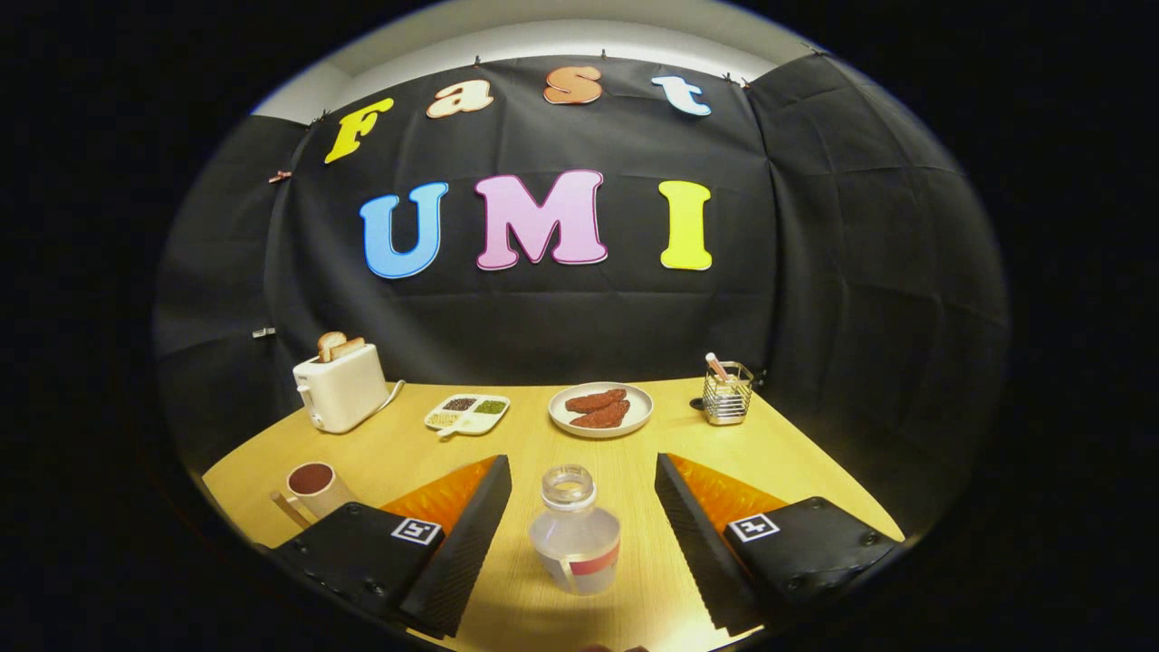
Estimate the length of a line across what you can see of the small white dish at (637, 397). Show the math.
Actual size ≈ 19.9 cm
Opposite edges: (549, 410), (652, 410)
Size in pixels = 652 - 549 = 103 px
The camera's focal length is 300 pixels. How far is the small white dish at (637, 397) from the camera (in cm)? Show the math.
Depth = focal length × actual size / size in pixels = 300 × 19.9 / 103 = 58.0 cm
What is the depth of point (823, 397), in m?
0.66
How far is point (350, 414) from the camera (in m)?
0.45
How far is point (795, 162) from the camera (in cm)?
61.7
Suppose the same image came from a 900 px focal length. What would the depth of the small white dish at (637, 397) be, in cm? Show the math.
Depth = focal length × actual size / size in pixels = 900 × 19.9 / 103 = 173.9 cm
